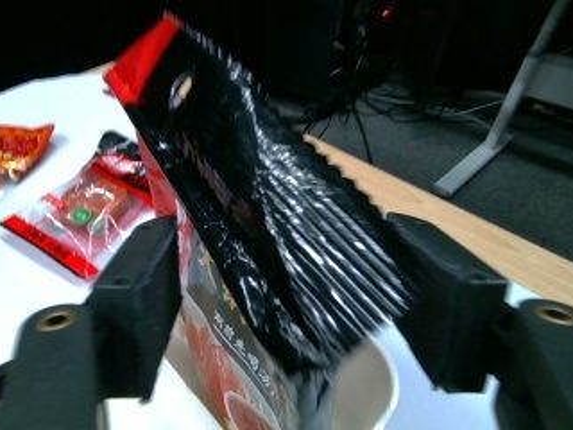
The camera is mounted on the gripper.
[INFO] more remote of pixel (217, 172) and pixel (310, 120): pixel (310, 120)
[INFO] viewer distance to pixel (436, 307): 0.08 m
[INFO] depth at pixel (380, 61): 1.95 m
